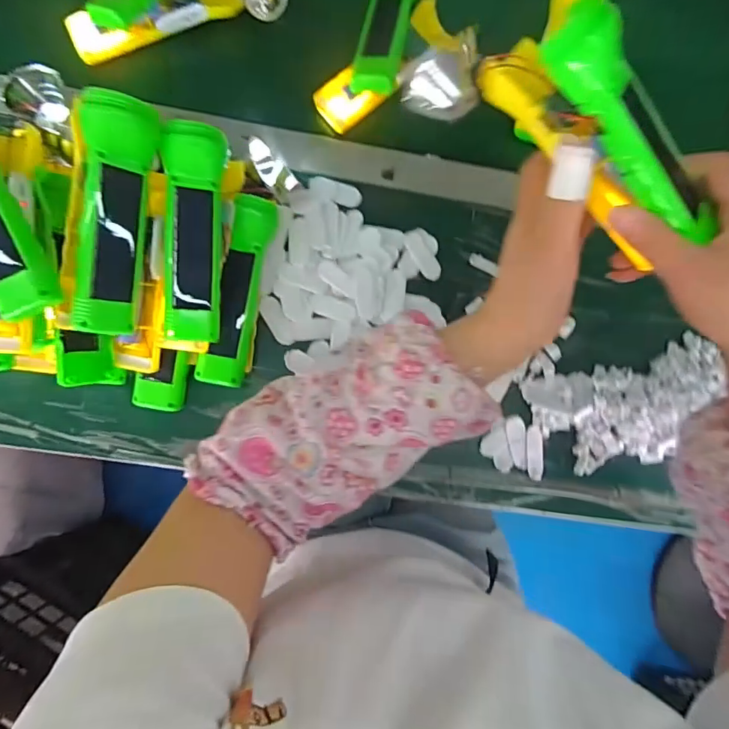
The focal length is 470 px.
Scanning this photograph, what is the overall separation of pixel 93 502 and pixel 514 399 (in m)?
0.991

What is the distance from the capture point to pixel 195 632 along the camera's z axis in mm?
227

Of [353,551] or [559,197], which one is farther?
[353,551]

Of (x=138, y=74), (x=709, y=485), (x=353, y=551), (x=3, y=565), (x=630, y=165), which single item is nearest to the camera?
(x=630, y=165)

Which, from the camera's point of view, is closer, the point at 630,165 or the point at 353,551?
the point at 630,165

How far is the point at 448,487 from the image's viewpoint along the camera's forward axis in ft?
1.498

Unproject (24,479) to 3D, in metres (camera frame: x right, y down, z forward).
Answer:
(-0.647, 0.219, 0.901)

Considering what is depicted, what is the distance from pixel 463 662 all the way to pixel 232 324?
0.312 m

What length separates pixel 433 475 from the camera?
0.453 metres

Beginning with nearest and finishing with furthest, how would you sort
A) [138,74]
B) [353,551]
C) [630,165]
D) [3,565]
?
[630,165] → [353,551] → [138,74] → [3,565]

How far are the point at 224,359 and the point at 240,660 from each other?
232 mm

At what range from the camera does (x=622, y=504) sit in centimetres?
47.4

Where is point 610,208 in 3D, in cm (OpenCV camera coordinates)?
(15.0, -9.5, 28.8)

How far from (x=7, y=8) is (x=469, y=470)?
65.7 cm

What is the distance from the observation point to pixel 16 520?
0.879 metres

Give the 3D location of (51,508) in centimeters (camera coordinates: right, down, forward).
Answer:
(-63.2, 29.0, 95.4)

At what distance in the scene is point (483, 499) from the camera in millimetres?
459

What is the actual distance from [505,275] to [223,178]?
23.6 cm

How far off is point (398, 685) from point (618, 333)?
1.284 ft

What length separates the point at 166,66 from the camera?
49.1cm

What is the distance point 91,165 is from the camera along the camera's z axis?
325mm

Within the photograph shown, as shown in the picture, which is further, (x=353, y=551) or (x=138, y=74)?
(x=138, y=74)

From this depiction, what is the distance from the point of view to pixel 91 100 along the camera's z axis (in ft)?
1.017
